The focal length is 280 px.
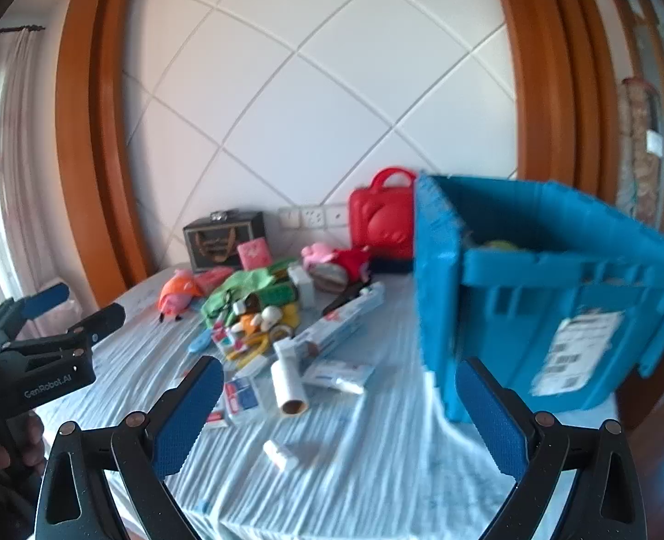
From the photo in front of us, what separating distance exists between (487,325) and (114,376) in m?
0.73

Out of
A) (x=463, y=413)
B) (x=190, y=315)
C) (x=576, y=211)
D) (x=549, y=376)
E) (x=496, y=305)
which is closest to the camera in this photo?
(x=496, y=305)

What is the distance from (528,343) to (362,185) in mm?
760

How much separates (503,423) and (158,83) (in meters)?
1.26

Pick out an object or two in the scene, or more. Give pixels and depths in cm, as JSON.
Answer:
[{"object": "big blue bin", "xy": [543, 293], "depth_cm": 21.1}, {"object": "small white tube", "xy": [279, 454], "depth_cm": 31.7}, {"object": "long white-and-blue box", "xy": [341, 325], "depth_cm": 55.4}, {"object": "red case", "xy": [383, 219], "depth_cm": 79.0}]

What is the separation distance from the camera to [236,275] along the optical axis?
0.77m

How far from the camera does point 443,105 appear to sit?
0.76 m

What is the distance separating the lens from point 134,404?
414 millimetres

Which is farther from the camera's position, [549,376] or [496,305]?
[549,376]

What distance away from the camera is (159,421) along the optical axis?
0.206 feet

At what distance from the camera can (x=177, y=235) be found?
1.03m

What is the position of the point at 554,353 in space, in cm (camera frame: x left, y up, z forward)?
(-25.5, -9.6, 24.1)

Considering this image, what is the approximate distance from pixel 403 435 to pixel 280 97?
0.96 metres

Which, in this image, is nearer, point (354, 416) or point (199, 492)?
point (199, 492)

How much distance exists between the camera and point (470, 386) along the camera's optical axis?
93mm

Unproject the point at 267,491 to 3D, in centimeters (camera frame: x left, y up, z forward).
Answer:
(8.8, -29.0, 28.3)

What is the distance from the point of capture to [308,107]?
0.81 metres

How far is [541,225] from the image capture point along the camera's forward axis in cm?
63.1
